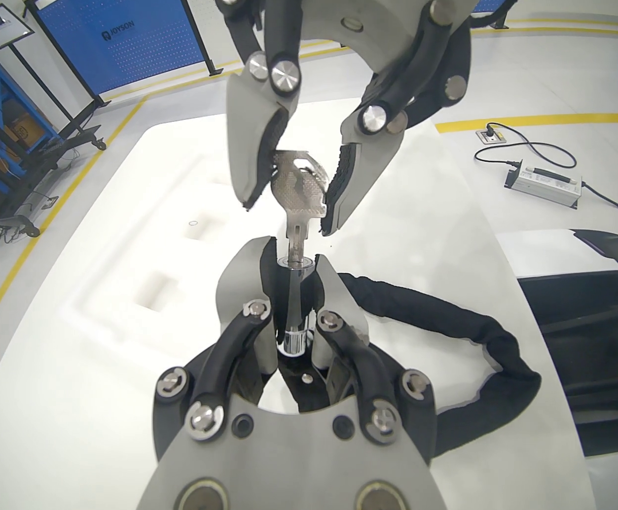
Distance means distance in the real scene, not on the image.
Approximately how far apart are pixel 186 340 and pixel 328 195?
0.591 ft

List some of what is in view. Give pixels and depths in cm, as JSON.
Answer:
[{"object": "silver key", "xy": [296, 186], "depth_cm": 9.6}, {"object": "shiny lock barrel", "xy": [294, 316], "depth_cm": 11.1}]

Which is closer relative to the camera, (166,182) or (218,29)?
(166,182)

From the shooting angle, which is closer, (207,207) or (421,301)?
(421,301)

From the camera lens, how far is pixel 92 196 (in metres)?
1.53

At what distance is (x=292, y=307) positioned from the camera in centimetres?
11.1

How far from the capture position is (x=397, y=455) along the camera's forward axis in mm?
53

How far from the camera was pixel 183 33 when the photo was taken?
221.8 centimetres

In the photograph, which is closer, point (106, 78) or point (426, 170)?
point (426, 170)

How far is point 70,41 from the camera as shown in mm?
2114

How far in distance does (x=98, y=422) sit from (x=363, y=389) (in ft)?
0.91

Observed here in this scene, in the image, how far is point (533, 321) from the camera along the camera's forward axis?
215 mm

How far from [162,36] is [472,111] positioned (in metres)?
2.98

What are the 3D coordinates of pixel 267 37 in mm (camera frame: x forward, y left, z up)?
(68, 12, 65)

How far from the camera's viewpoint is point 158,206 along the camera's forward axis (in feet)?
0.99

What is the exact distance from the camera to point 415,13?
0.07 m

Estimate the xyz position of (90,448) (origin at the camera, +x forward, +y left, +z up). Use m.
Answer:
(0.180, 0.199, -0.177)

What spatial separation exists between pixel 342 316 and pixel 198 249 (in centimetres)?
21.7
